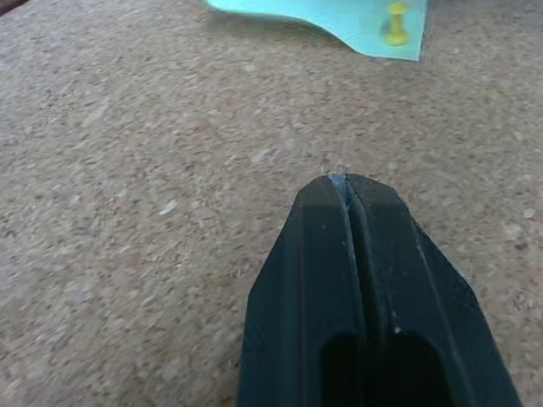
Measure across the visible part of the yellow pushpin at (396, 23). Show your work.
Physical size ≈ 1.4 cm
Edge pixels: (396, 1), (396, 45)
Apparent size = 45 - 1 = 44 px
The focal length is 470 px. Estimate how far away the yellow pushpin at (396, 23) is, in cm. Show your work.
Distance from the camera = focal length · physical size / apparent size = 470 · 1.4 / 44 = 15.0 cm
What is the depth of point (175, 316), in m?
0.090
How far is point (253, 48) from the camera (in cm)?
14.9
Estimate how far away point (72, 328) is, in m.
0.089
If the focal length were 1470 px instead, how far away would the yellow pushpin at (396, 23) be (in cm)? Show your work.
Distance from the camera = focal length · physical size / apparent size = 1470 · 1.4 / 44 = 46.8 cm
